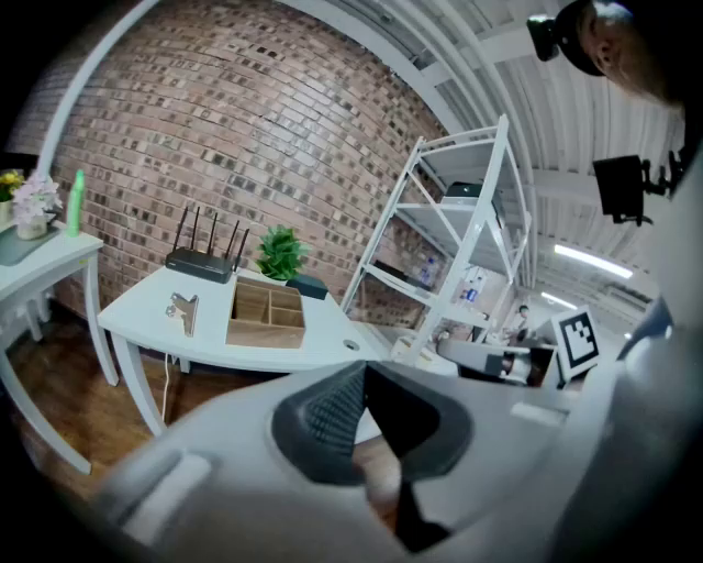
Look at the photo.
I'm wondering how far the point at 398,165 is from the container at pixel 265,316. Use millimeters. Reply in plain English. Approximately 1100 mm.
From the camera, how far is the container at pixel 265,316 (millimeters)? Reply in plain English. 408 mm, roughly.
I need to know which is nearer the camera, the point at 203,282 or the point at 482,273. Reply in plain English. The closer one is the point at 203,282.
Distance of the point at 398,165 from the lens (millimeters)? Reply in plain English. The camera is 926 mm from the point at 398,165.
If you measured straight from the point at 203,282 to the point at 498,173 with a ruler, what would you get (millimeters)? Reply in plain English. approx 1161 mm
